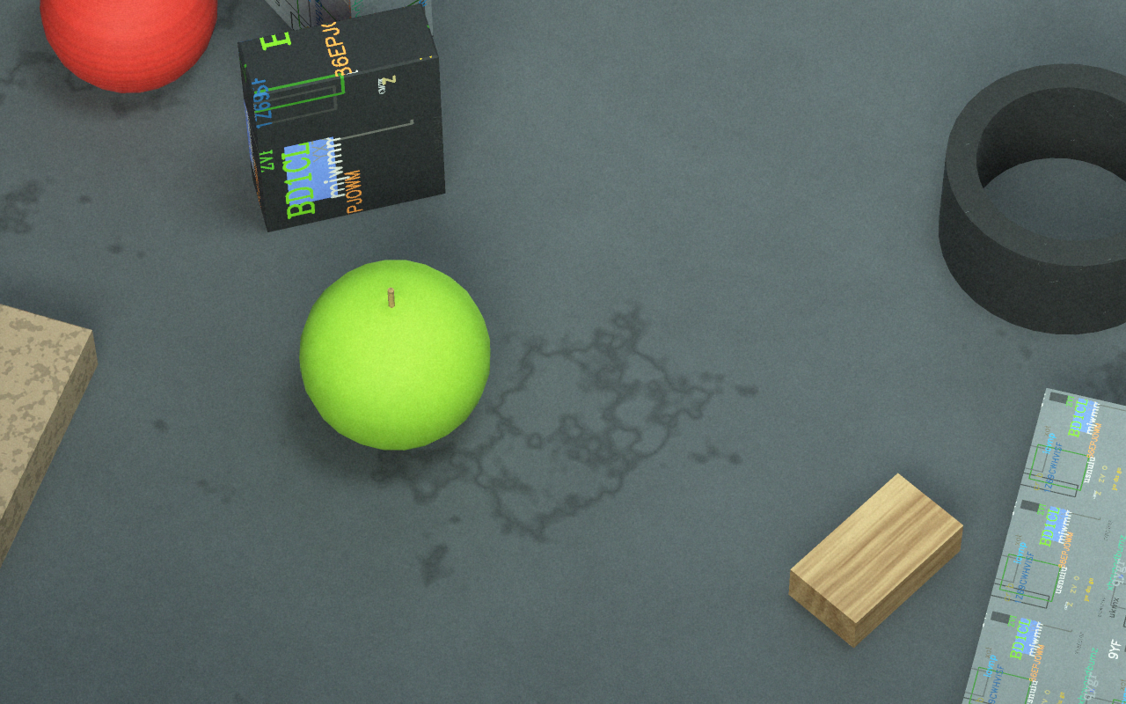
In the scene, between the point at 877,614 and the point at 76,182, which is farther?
the point at 76,182

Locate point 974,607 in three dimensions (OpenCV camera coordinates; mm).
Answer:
(159, 99, 1731)

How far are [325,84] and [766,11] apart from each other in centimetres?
22.7

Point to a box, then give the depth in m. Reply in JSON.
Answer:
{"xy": [343, 117], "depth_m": 1.782}

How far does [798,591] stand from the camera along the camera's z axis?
5.666 ft

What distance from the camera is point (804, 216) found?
1.83m

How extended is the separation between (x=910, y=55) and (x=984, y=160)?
0.08 metres

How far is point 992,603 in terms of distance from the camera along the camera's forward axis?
1.70 metres

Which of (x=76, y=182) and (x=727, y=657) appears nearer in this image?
(x=727, y=657)

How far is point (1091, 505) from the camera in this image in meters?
1.73

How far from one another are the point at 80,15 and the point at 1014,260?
1.285 ft

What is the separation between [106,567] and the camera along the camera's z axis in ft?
5.72

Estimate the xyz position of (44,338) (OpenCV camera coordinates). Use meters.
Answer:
(-0.205, -0.005, 1.773)

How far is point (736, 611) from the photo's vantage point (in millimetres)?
1731

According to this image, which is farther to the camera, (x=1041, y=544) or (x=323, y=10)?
(x=323, y=10)

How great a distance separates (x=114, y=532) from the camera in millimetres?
1753

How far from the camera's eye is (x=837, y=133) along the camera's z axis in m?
1.86

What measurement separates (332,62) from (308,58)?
1.0cm
